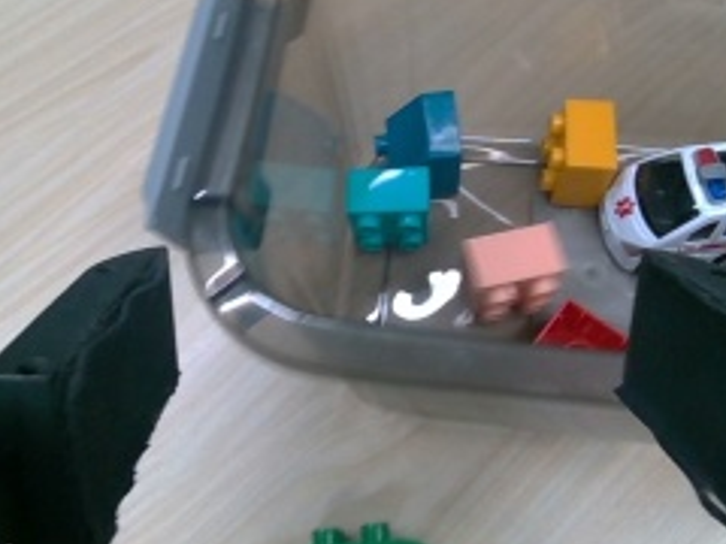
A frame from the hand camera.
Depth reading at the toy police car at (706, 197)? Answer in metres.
roughly 0.234 m
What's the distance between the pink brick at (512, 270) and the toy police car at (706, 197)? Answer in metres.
roughly 0.074 m
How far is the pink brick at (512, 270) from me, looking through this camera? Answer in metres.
roughly 0.231 m
